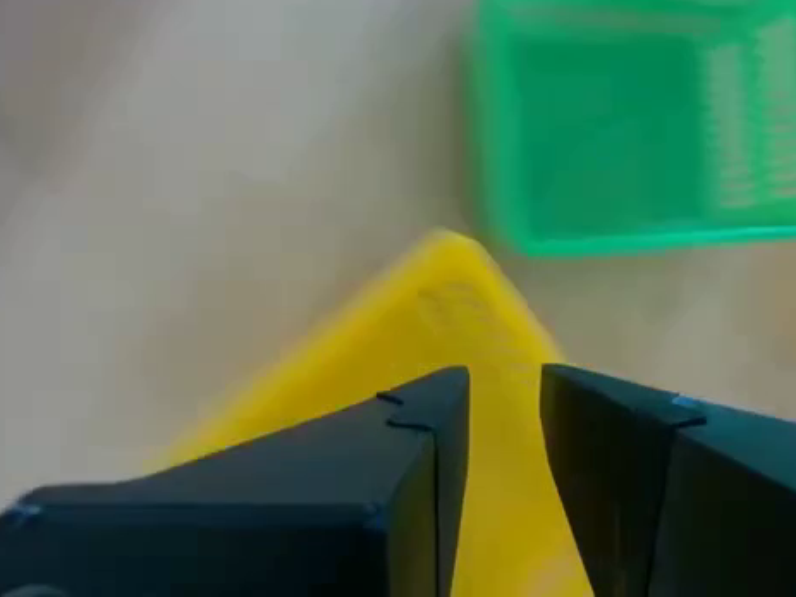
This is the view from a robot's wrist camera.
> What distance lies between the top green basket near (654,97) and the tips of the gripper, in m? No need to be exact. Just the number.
0.23
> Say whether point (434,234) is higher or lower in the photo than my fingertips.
higher
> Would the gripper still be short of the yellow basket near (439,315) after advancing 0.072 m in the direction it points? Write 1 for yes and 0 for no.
1
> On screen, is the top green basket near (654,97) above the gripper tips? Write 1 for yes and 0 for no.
1
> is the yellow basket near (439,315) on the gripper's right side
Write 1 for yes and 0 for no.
0
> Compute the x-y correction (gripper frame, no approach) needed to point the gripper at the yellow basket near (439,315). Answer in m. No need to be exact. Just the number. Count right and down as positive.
-0.01, 0.03
